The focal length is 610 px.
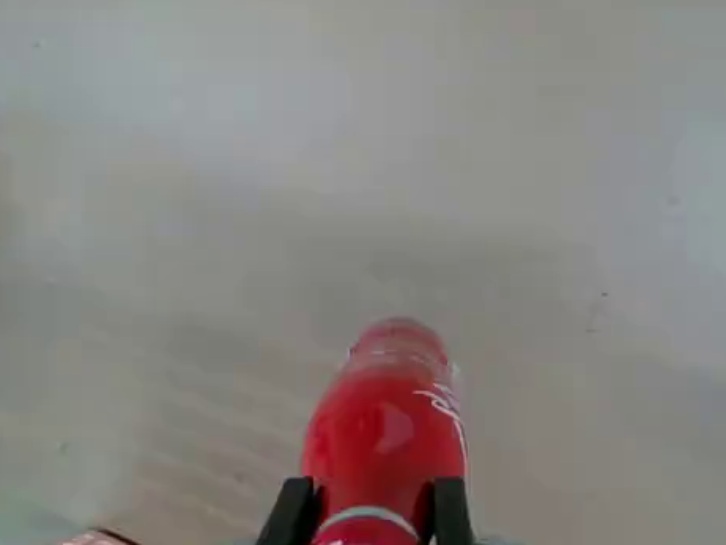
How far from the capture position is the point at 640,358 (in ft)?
1.408

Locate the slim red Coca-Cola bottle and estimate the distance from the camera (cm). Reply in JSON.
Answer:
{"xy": [385, 452], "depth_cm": 15.6}

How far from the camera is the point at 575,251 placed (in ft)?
1.443

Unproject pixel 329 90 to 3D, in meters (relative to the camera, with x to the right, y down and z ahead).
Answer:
(-0.026, -0.147, 0.502)

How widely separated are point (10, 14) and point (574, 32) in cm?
52.9

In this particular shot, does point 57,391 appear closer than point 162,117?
No

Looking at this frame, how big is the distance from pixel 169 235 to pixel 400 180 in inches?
8.93

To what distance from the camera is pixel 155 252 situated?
0.580m

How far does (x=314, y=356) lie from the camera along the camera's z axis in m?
0.528

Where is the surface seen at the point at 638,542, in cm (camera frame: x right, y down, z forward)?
(20.9, 20.5, 43.9)

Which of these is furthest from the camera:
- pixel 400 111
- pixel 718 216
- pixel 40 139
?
pixel 40 139

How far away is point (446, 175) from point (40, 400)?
18.99 inches

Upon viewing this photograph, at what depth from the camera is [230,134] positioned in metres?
0.539

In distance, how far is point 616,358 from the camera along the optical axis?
1.428 ft

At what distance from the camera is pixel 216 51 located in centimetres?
53.7

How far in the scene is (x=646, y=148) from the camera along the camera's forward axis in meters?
0.416

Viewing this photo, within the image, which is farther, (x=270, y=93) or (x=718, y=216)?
(x=270, y=93)

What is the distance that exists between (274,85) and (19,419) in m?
0.447
